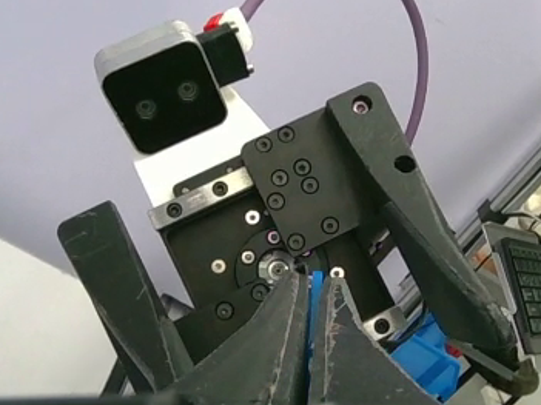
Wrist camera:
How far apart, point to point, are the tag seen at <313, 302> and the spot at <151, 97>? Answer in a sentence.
My estimate is 156 mm.

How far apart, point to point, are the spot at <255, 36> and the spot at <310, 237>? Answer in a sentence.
My estimate is 545 mm.

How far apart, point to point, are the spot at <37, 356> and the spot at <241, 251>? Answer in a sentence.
My estimate is 557 mm.

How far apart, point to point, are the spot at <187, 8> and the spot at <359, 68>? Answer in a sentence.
My estimate is 218 mm.

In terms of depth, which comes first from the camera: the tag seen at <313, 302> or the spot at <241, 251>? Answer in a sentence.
The nearer one is the tag seen at <313, 302>.

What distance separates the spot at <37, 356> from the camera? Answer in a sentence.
It's roughly 721 mm from the lens.

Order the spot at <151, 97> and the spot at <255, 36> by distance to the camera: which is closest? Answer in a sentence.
The nearer one is the spot at <151, 97>.

